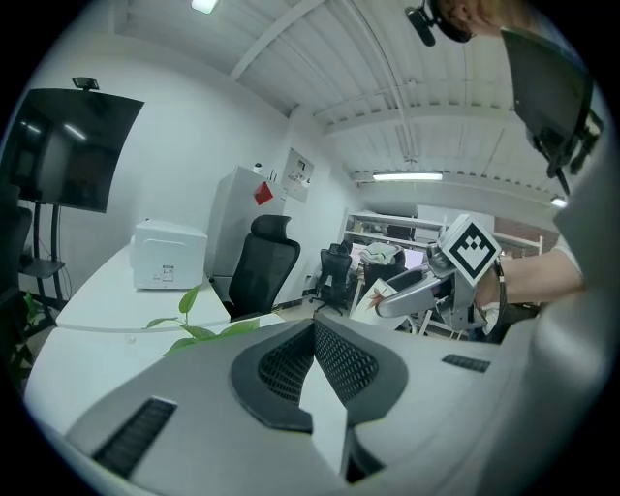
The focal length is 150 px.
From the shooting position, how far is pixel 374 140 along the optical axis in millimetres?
1930

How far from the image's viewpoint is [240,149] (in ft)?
4.28

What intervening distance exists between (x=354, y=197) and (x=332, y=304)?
8.055ft

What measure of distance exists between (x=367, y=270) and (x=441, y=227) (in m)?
1.78

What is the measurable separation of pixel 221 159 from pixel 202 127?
1.230 ft

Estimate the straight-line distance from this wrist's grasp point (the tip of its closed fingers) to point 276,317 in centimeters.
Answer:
55.5

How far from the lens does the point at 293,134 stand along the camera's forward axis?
1539 millimetres

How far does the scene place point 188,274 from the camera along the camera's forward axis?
50.4cm

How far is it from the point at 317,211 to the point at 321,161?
0.77 meters

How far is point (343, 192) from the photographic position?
9.508 ft

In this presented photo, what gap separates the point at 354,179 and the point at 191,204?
3.09 m

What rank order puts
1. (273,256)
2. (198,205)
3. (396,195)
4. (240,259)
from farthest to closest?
(396,195)
(198,205)
(240,259)
(273,256)

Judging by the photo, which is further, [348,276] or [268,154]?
[348,276]

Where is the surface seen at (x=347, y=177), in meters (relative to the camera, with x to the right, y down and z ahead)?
(0.772, -1.437, 2.938)

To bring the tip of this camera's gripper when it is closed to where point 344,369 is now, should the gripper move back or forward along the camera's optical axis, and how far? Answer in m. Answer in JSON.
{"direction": "back", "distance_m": 0.042}

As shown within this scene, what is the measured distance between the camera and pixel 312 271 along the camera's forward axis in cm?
247.1

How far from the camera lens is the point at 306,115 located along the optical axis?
5.300 feet

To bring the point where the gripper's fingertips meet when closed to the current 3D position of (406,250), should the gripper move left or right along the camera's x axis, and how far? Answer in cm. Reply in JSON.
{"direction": "right", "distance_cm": 147.4}

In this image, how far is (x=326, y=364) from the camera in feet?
0.25

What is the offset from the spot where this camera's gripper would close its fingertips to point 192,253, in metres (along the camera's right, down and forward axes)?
(-0.502, -0.016, 0.397)

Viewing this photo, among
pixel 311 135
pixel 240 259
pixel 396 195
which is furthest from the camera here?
pixel 396 195

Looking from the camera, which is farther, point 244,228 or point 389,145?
point 389,145

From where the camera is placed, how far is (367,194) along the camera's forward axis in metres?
3.39

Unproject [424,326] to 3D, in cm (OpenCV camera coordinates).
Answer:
(124.7, 91.2, 124.0)

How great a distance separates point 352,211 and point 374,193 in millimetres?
748

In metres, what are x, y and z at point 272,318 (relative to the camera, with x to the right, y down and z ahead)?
(-0.162, 0.309, 0.560)
